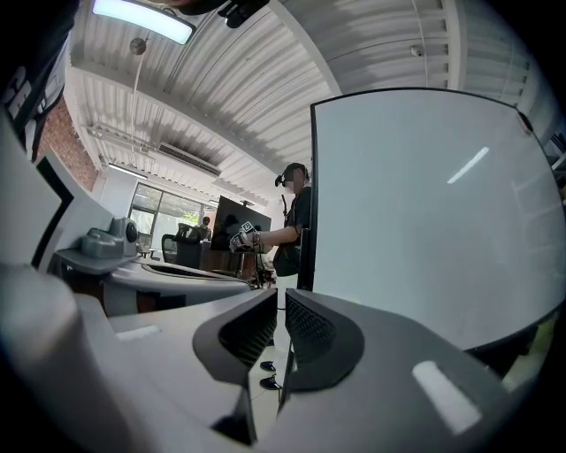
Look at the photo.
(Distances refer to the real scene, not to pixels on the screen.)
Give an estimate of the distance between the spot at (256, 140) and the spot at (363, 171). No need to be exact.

The distance is about 228 centimetres.

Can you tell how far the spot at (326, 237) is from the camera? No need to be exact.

The depth is 33 centimetres.

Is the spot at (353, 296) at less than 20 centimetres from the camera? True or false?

false

